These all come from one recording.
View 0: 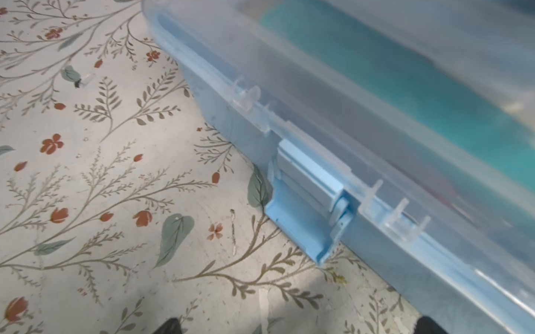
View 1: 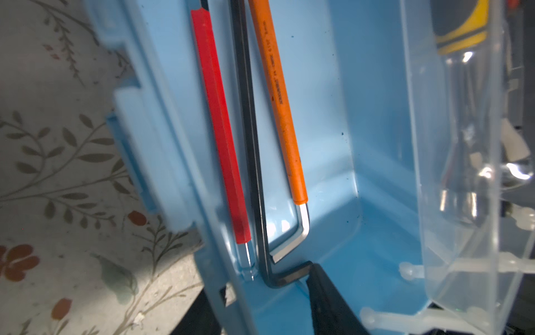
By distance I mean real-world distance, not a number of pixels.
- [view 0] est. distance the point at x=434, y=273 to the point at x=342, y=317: 77 millimeters
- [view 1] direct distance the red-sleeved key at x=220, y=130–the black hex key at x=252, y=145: 21 millimeters
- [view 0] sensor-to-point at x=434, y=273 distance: 73 millimeters
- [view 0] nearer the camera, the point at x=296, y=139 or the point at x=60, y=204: the point at x=296, y=139
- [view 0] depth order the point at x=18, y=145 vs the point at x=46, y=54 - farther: the point at x=46, y=54
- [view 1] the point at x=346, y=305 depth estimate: 68 millimeters
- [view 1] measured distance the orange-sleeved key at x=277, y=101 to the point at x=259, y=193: 57 millimeters
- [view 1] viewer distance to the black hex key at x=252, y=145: 120 millimeters
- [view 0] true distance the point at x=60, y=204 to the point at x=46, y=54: 158 millimeters
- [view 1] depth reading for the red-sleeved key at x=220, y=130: 111 millimeters
